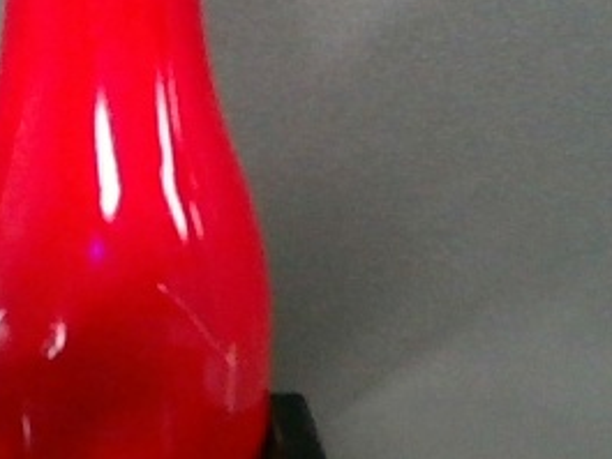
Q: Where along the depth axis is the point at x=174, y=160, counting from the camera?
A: In camera coordinates, the point at x=174, y=160 has a depth of 11.7 cm.
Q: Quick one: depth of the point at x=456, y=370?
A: The z-distance from the camera to the point at x=456, y=370 is 18.3 cm.
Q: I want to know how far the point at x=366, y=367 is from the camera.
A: From the viewpoint of this photo, the point at x=366, y=367 is 17.9 cm away.
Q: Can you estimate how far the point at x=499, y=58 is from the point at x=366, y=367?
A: A string stretched from the point at x=366, y=367 to the point at x=499, y=58 would measure 6.3 cm.
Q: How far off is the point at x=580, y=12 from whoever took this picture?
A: Seen from the camera, the point at x=580, y=12 lies at a depth of 16.6 cm.
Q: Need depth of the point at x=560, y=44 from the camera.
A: The camera is separated from the point at x=560, y=44 by 16.7 cm.
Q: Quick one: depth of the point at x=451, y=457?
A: From the viewpoint of this photo, the point at x=451, y=457 is 18.8 cm away.
